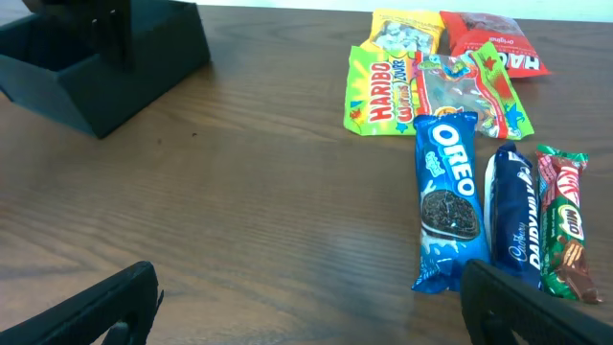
Would you need to slide right to line up with the Oreo pack located at <454, 241>?
Answer:
Yep
How far is the KitKat bar located at <565, 269> laterally from where the fingertips are? (in inches) Tell me briefly.
Answer:
Roughly 6.9 inches right for the KitKat bar located at <565, 269>.
Project the fingertip-to-Oreo pack located at <454, 241> vector onto the approach axis: how long is it? (in inches) Tell me briefly.
Answer:
3.5 inches ahead.
Measured only along the gripper's pointing direction, how far away from the fingertips is the KitKat bar located at <565, 269>? (in inches) Tell me briefly.
Answer:
Close to 3.5 inches.
